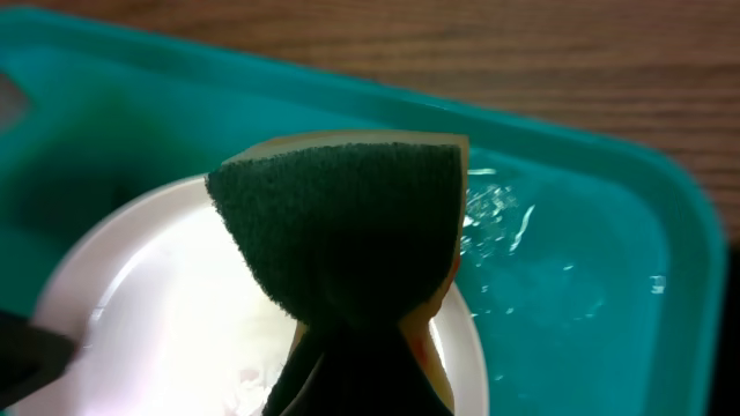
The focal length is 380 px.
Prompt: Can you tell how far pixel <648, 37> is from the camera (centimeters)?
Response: 19.7 centimeters.

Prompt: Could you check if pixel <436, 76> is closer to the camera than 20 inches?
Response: Yes.

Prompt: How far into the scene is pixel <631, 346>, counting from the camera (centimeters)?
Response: 17.0 centimeters.

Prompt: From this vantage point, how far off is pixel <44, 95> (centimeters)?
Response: 21.7 centimeters.

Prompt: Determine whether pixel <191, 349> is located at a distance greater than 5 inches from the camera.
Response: Yes.

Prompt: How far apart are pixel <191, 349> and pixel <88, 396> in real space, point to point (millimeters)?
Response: 47 millimeters.

